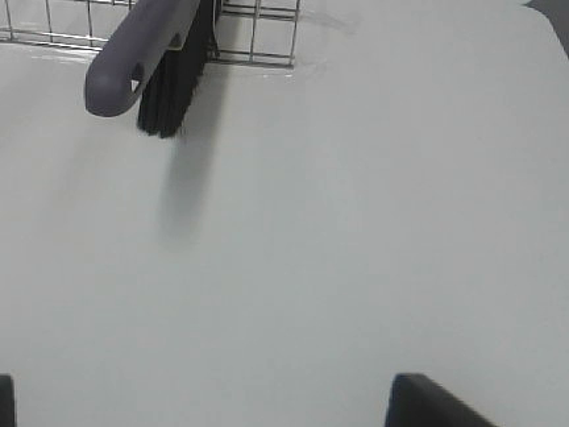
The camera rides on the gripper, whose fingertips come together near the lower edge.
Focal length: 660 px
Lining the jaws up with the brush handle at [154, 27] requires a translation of 2.1 cm to the left and 5.7 cm up.
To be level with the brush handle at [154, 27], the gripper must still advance 31.5 cm.
